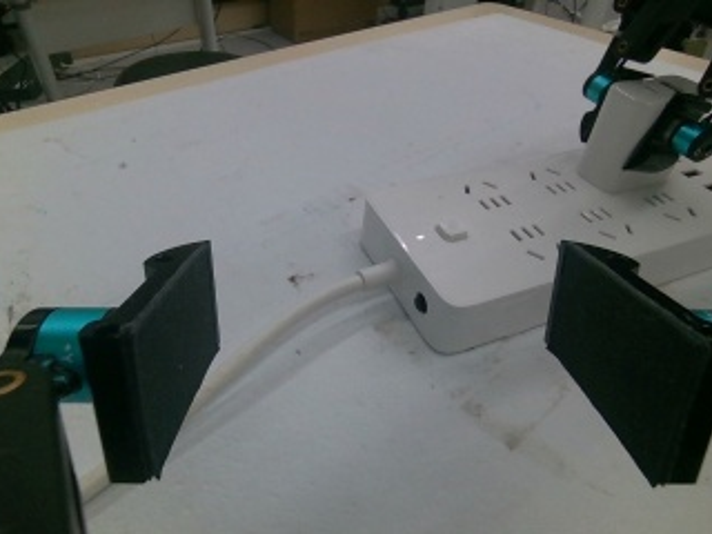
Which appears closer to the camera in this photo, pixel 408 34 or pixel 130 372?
pixel 130 372

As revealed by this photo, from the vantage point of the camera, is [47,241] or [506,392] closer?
[506,392]

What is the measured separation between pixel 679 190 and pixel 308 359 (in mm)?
215

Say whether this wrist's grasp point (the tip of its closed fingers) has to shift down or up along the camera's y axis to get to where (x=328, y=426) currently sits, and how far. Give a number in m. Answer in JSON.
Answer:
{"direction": "down", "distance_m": 0.051}

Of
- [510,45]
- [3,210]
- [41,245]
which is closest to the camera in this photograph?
[41,245]

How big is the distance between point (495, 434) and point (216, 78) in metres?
0.371

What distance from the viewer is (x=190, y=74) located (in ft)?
1.398

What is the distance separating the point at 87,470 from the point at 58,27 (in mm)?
1746

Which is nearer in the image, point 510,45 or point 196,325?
point 196,325

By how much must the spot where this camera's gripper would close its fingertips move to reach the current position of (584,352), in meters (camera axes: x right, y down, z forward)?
(0.039, 0.009, -0.018)

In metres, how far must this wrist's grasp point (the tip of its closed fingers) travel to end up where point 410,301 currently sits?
0.100

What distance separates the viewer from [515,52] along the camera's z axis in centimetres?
50.3

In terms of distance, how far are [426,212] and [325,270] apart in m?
0.056

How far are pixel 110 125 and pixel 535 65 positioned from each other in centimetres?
38.9

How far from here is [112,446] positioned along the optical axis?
74mm

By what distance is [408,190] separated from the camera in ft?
0.802

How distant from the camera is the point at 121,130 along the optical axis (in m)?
0.339

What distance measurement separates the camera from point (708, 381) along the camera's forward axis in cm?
6.7

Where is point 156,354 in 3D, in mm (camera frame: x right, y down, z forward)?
(-33, 14, 78)

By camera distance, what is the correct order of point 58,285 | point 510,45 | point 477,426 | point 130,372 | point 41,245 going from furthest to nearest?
point 510,45
point 41,245
point 58,285
point 477,426
point 130,372

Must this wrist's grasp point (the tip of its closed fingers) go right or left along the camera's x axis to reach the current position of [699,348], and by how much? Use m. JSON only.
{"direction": "right", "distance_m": 0.041}

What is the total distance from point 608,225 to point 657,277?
36 millimetres

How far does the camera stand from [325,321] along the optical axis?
0.216m

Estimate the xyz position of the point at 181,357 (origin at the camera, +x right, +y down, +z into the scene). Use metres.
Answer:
(-0.032, 0.017, 0.087)

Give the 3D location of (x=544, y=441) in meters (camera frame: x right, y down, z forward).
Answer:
(0.069, 0.064, 0.179)

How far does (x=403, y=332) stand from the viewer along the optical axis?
0.701 ft

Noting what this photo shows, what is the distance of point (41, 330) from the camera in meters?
0.078
